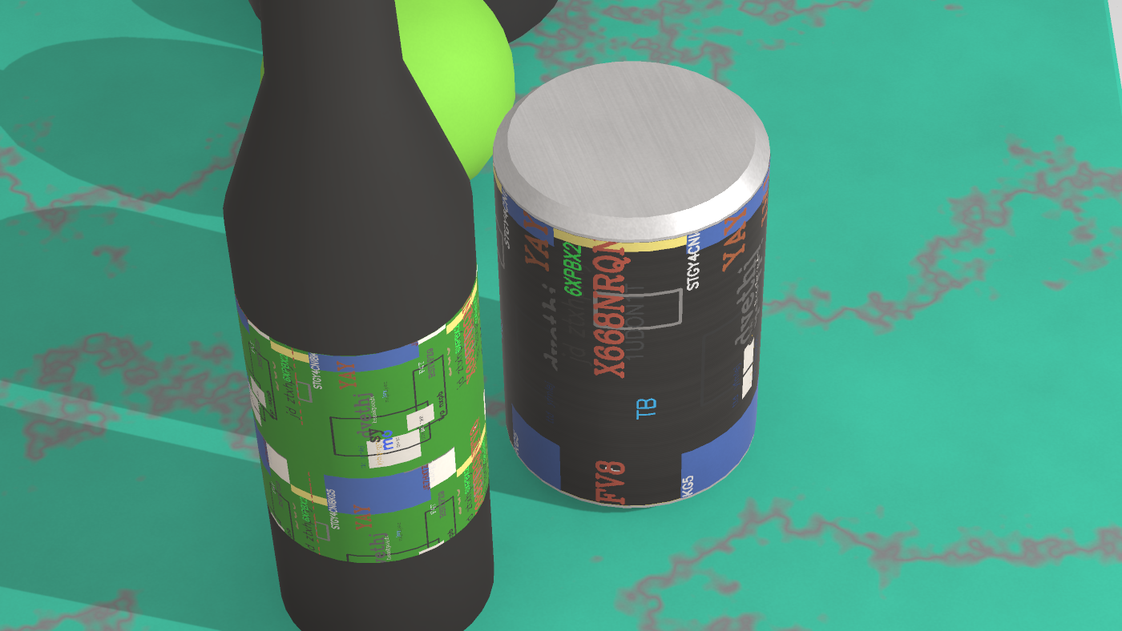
(1) Checking: how far is the can at (631, 280) from my camera right now in millimetres?
Solution: 621
(2) As seen in the photo, which lies farther from the camera: the surface at (544, 287) or the surface at (167, 342)?
Solution: surface at (167, 342)
(3) What distance separates the can at (631, 280) from the surface at (586, 467) in millimetres?
Solution: 74
(4) What distance separates the surface at (709, 384) from the camera in millimetres?
Solution: 656
(5) Which is the more distant of the surface at (586, 467) and the surface at (425, 351)?
Solution: surface at (586, 467)
(6) What depth would a depth sensor at the camera report for the surface at (474, 235) in millimetres?
Solution: 582
(7) Find the distance between the surface at (345, 375) and the camera. In millimetres, please.
Solution: 574
